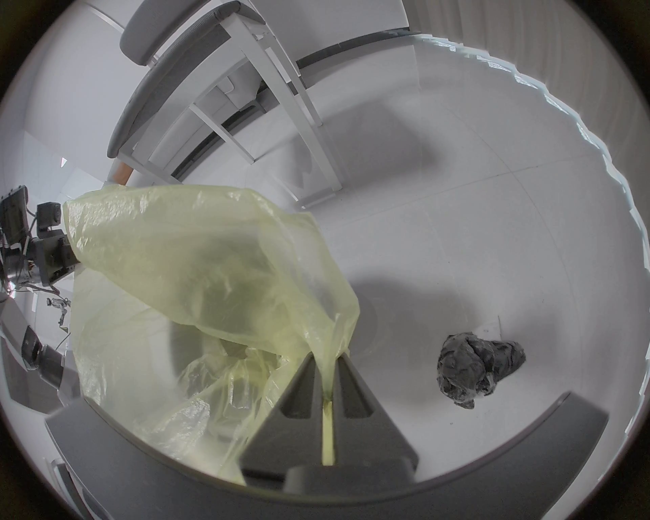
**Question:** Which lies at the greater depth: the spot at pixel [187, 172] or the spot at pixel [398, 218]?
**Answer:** spot at pixel [187, 172]

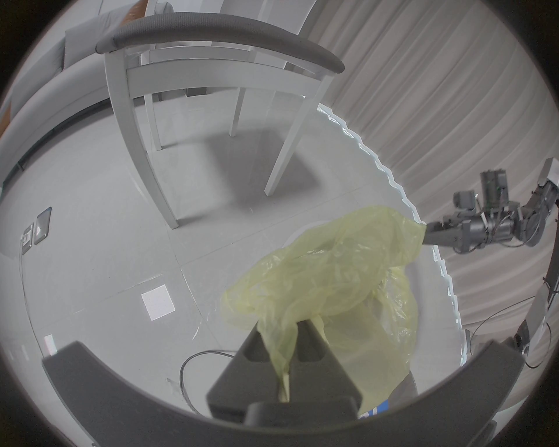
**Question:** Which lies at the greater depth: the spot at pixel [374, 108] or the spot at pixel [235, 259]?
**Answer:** spot at pixel [374, 108]

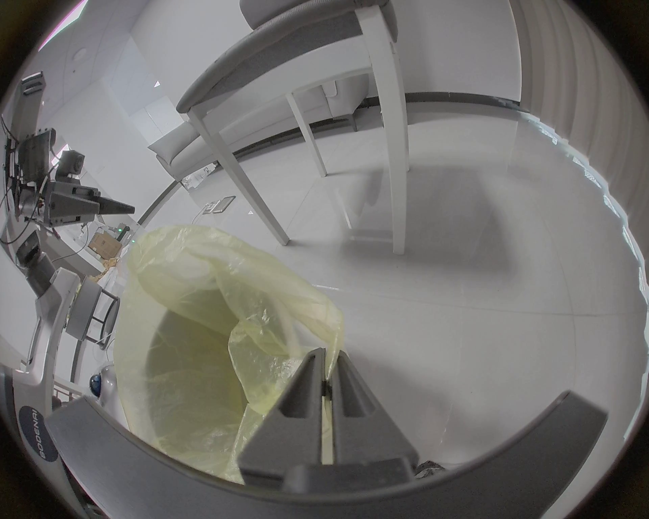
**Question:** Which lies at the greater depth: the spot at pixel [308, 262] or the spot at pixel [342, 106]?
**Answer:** spot at pixel [342, 106]

